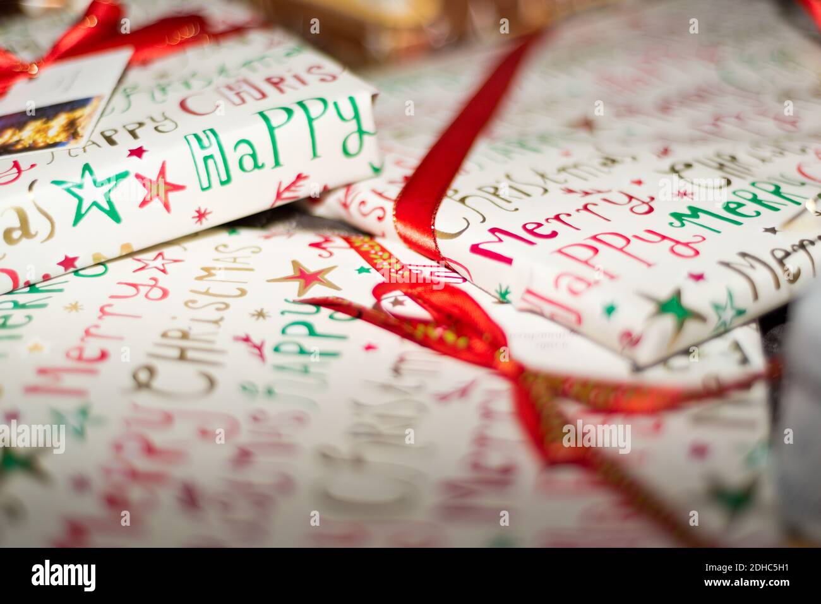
how wide would u say the red satin ribbon at x=530, y=387 is
=> 0.014 m
